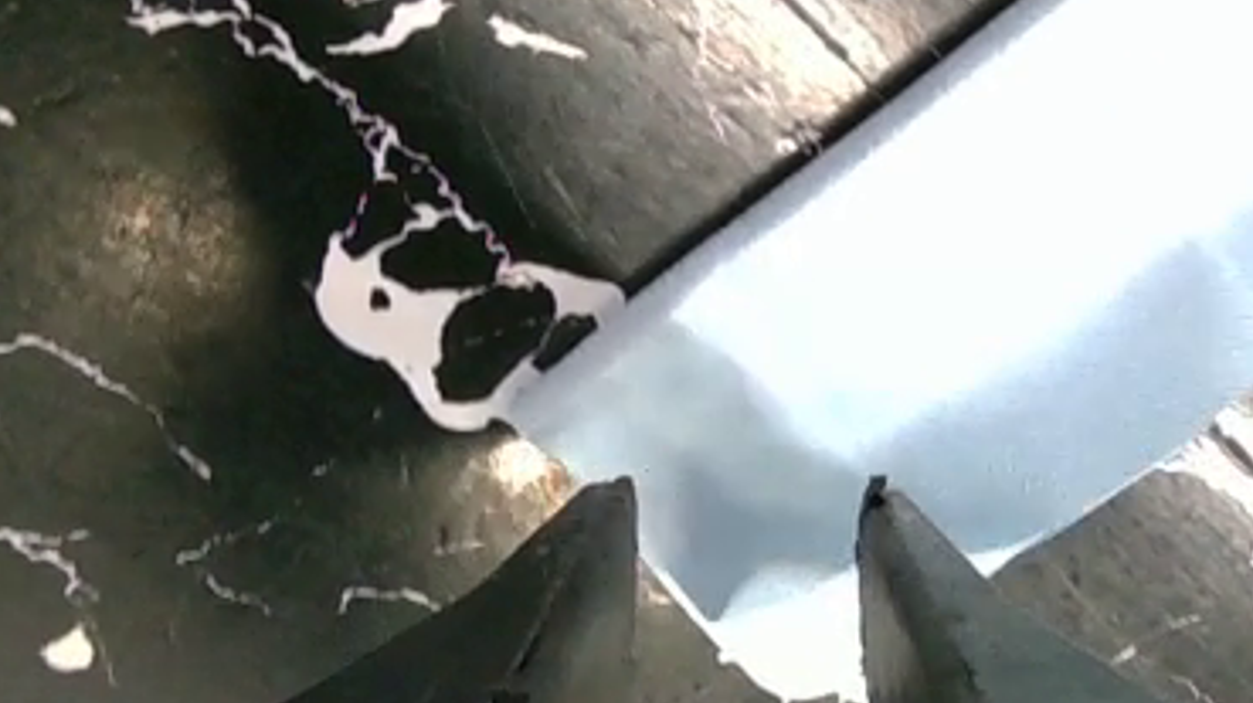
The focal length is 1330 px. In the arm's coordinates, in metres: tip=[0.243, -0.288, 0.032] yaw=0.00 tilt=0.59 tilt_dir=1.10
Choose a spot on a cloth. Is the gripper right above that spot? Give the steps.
Cloth: pixel (1098, 269)
Where the gripper would land: (703, 455)
Gap right in the image ~ 0.055 m
Gap up in the image ~ 0.020 m
Image right, in the arm's axes = (cos(yaw), sin(yaw)) = (cos(0.00), sin(0.00)) = (1.000, 0.000)
Image up, in the arm's axes = (-sin(yaw), cos(yaw)) = (0.000, 1.000)
Move = gap right * image right + gap up * image up = 0.055 * (1.000, 0.000) + 0.020 * (0.000, 1.000) = (0.055, 0.020) m
New position = tip + move = (0.243, -0.288) + (0.055, 0.020) = (0.298, -0.268) m
Distance to move = sqrt(0.055**2 + 0.020**2) = 0.059 m
Lined up (within 0.02 m)? 0.059 >= 0.02, so no
